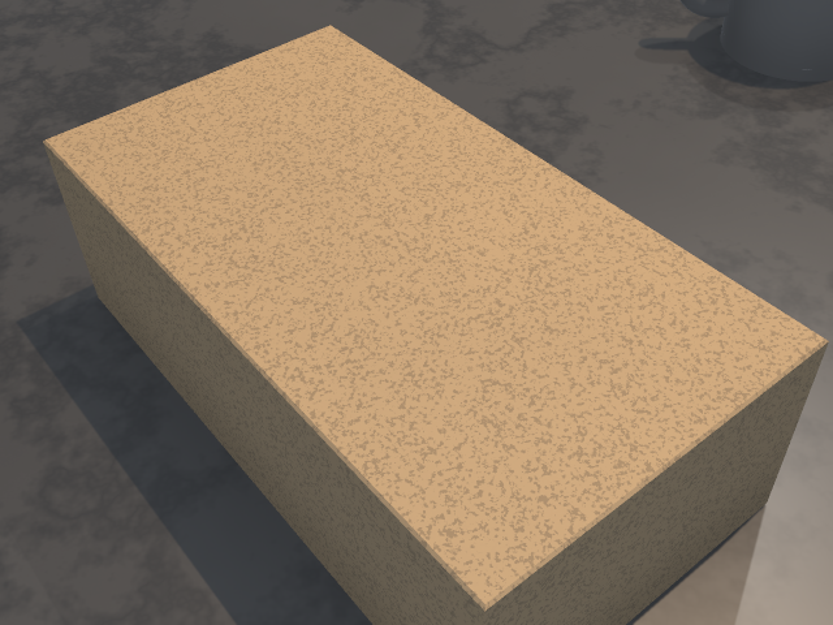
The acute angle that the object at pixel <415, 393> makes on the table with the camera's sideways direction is 51 degrees.
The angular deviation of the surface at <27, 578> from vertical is 90 degrees.
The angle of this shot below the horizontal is 44 degrees.
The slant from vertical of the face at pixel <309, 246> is 90 degrees.
